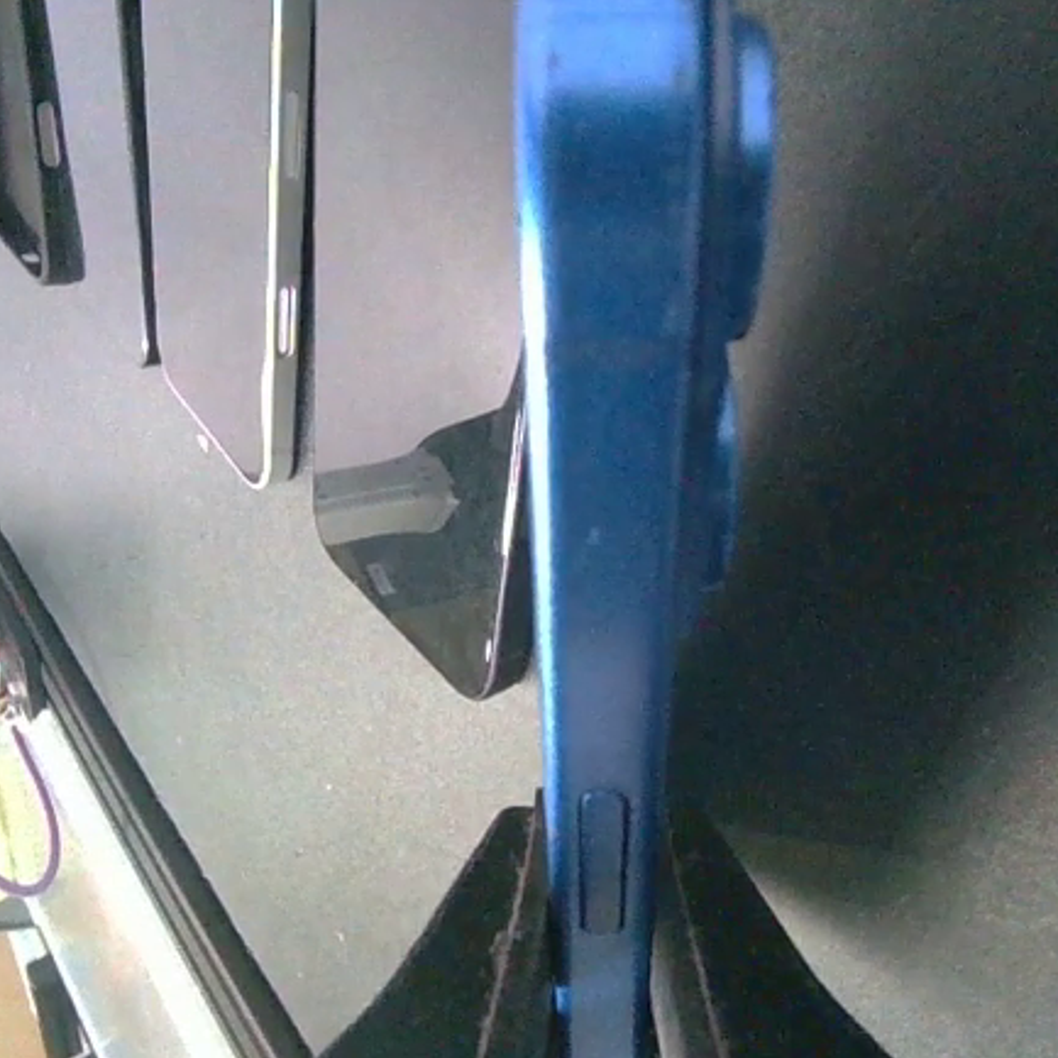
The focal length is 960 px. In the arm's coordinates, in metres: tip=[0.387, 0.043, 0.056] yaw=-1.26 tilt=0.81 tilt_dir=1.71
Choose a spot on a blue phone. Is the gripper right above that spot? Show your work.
Blue phone: pixel (643, 81)
Spot straight below the gripper: (855, 688)
Gap right in the picture ≈ 0.026 m, after correcting for the viewing angle (in raw pixels, the point is left of the landing spot)
Gap up in the picture ≈ 0.067 m
Picture right, in the arm's axes = (cos(yaw), sin(yaw)) = (cos(-1.26), sin(-1.26)) = (0.306, -0.952)
Picture up, in the arm's axes = (-sin(yaw), cos(yaw)) = (0.952, 0.306)
Move = gap right · picture right + gap up · picture up = 0.026 · (0.306, -0.952) + 0.067 · (0.952, 0.306) = (0.072, -0.004) m
Goal = tip + move = (0.387, 0.043) + (0.072, -0.004) = (0.459, 0.039) m
Length of the move = √(0.072² + (-0.004)²) = 0.072 m
Lined up (within 0.02 m)? 0.072 ≥ 0.02, so no
